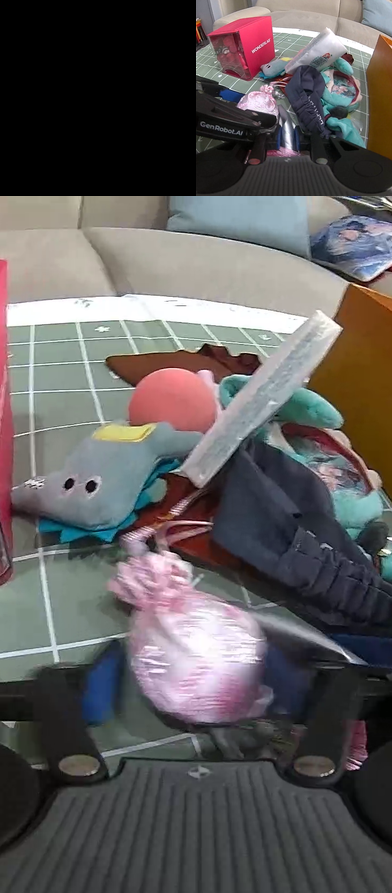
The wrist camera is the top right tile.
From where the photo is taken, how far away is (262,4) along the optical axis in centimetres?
99.7

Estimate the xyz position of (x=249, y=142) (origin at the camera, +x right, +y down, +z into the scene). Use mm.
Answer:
(-35, 35, 80)

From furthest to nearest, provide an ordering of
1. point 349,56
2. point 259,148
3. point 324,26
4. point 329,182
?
point 324,26 → point 349,56 → point 259,148 → point 329,182

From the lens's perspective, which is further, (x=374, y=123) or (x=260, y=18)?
(x=260, y=18)

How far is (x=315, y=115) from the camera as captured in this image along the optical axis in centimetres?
14.7

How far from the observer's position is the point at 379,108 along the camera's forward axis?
149 mm

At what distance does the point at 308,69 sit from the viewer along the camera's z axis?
18.9 centimetres

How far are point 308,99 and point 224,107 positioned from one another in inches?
4.53

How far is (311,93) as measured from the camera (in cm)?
17.6

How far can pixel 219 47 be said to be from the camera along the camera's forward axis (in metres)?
0.20

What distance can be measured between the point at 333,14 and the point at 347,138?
1176 mm

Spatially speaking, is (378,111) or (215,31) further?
(215,31)

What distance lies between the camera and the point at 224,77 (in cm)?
25.4

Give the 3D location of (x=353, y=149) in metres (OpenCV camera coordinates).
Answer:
(0.040, 0.034, 0.064)

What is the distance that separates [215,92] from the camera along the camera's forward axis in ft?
0.45

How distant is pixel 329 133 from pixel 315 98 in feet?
0.18

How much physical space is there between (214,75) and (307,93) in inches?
10.39

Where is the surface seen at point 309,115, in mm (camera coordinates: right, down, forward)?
(20, 23, 150)

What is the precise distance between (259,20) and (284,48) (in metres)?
0.15

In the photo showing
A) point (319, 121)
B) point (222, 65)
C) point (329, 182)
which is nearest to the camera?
point (329, 182)

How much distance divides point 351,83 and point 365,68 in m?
0.13

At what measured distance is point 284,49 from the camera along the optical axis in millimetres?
330

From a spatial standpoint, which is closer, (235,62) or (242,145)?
(242,145)
